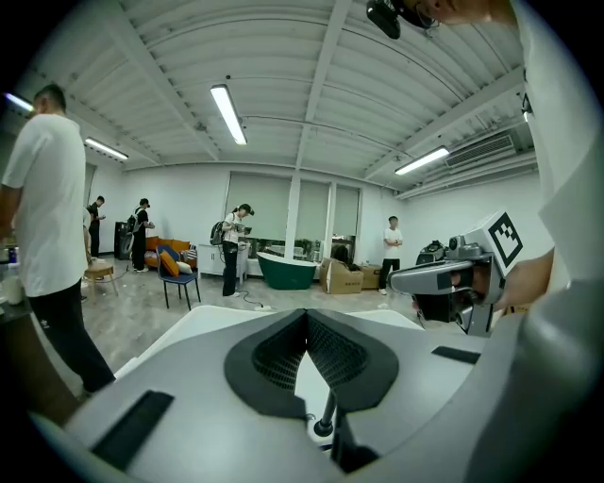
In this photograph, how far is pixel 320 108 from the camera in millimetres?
1531

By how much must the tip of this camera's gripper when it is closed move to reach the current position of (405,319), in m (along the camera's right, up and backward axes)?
(0.720, -0.511, -0.702)

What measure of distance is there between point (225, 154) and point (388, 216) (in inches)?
174.50

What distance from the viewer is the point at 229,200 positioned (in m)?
3.130

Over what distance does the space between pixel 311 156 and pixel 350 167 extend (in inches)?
39.44

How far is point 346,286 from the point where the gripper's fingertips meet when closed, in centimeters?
288.3

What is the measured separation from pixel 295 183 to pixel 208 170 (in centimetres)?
221.6

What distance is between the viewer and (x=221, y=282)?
8.331ft

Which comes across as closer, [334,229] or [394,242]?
[394,242]

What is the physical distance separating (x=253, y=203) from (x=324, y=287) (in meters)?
2.492

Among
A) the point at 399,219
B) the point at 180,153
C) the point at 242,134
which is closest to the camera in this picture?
the point at 242,134

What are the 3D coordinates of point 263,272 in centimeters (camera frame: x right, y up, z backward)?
(-75.1, -60.7, -262.7)

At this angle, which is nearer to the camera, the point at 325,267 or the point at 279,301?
the point at 279,301

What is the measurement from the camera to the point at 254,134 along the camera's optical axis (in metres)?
2.164

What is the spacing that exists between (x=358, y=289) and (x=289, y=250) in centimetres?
173.2

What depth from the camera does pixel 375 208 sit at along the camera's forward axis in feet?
11.579

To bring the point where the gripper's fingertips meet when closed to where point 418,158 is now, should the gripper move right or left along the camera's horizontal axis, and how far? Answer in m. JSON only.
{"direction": "right", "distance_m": 1.895}

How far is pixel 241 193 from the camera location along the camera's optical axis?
3.170 meters

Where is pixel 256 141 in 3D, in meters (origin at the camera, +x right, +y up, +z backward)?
(-0.925, 1.945, -2.409)

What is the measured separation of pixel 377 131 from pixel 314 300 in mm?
2969

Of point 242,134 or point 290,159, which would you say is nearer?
point 242,134

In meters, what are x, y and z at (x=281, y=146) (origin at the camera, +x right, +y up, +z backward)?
(-0.433, 1.897, -2.559)

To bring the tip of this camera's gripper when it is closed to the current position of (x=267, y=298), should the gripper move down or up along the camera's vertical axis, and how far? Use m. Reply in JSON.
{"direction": "down", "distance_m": 0.908}

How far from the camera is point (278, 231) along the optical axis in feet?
10.969

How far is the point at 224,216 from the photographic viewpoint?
3035mm

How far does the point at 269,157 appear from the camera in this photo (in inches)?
114.44

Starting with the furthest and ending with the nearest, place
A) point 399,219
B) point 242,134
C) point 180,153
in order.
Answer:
point 399,219
point 180,153
point 242,134
